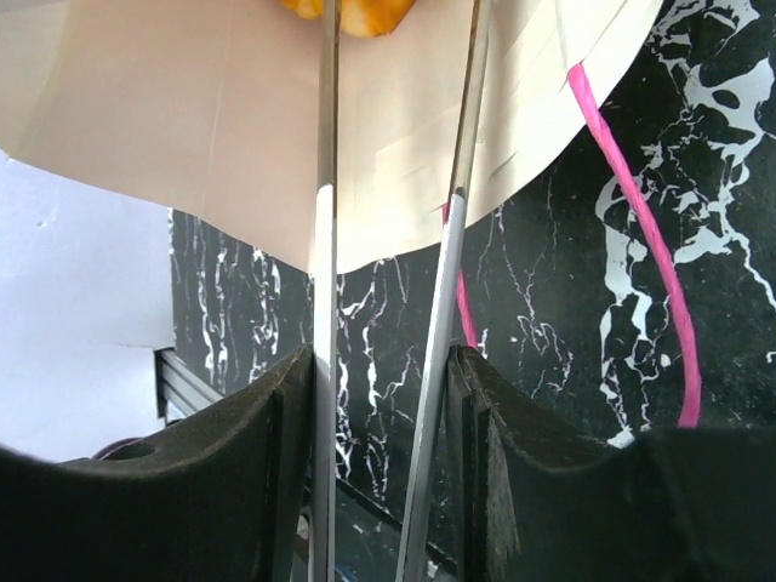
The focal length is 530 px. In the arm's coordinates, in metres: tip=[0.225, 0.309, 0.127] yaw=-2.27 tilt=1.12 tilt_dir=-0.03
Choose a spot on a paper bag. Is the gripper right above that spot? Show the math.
Paper bag: at (147, 96)
Spot straight below the gripper: (595, 321)
Error right in the picture ~ -0.085 m
Error up in the picture ~ 0.084 m
Picture right, in the arm's axes = (cos(yaw), sin(yaw)) = (cos(-2.27), sin(-2.27)) = (-0.644, -0.765)
Picture up, in the arm's axes = (-sin(yaw), cos(yaw)) = (0.765, -0.644)
Move = error right * picture right + error up * picture up = -0.085 * (-0.644, -0.765) + 0.084 * (0.765, -0.644) = (0.119, 0.011) m
Goal = tip + move = (0.225, 0.309) + (0.119, 0.011) = (0.344, 0.320) m
Length of the move = sqrt(0.119**2 + 0.011**2) = 0.120 m
Lined up (within 0.02 m)? 0.120 >= 0.02, so no
